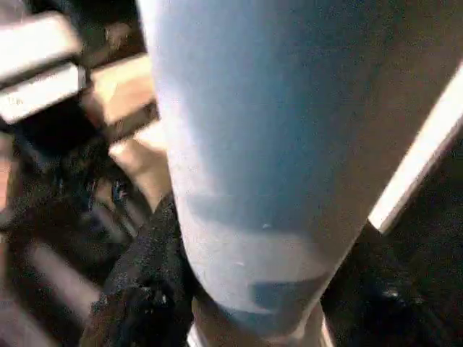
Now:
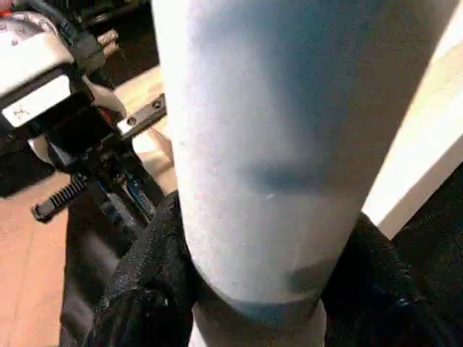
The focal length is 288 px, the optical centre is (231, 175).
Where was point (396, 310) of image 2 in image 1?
on the gripper
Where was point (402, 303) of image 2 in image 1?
on the gripper
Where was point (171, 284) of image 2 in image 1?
on the gripper
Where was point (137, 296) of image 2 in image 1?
on the gripper
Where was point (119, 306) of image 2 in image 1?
on the gripper
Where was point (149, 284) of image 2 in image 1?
on the gripper
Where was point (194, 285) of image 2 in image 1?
on the gripper
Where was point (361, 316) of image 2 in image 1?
on the gripper
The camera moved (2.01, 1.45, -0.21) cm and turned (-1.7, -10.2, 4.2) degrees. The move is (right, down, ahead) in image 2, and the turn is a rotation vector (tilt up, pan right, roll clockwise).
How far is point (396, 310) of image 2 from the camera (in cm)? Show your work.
Same point in image 1: it moves with the camera, so can't triangulate
Depth by eye ≈ 6.2 cm
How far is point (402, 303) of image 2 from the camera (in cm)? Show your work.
Same point in image 1: it moves with the camera, so can't triangulate
Depth by eye ≈ 6.2 cm
